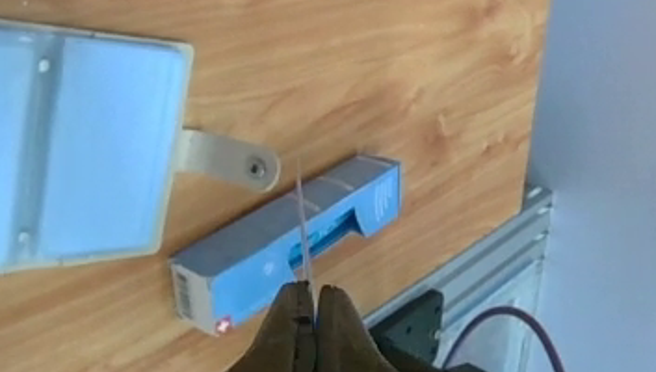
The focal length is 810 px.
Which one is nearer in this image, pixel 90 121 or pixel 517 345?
pixel 90 121

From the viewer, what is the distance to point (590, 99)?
29.09 inches

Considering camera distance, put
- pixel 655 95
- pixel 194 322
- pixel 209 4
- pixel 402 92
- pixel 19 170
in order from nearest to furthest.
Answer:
pixel 19 170 < pixel 209 4 < pixel 194 322 < pixel 402 92 < pixel 655 95

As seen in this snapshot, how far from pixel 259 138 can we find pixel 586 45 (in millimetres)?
403

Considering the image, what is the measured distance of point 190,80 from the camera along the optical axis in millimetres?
389

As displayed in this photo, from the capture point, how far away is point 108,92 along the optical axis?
1.134 ft

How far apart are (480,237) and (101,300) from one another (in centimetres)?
40.2

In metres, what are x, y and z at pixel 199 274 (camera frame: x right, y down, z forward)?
(-0.064, 0.044, 0.398)

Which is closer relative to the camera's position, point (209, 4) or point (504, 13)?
point (209, 4)

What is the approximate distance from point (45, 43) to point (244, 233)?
0.499 ft

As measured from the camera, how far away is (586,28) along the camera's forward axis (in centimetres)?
71.9

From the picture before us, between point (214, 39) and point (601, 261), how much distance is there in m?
0.524

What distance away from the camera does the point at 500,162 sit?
69.2cm

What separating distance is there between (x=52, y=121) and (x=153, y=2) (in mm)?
72

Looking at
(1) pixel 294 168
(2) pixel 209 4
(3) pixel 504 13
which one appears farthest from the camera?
(3) pixel 504 13

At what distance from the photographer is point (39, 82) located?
321 mm

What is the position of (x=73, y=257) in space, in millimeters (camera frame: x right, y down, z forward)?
(-113, 32, 355)

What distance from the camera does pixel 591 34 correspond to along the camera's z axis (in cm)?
71.9

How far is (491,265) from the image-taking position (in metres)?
0.736

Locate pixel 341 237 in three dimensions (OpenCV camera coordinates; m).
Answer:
(0.008, 0.031, 0.492)

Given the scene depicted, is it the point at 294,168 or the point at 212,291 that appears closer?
the point at 212,291

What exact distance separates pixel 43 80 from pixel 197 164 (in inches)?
3.98

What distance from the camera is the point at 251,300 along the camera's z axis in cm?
42.2
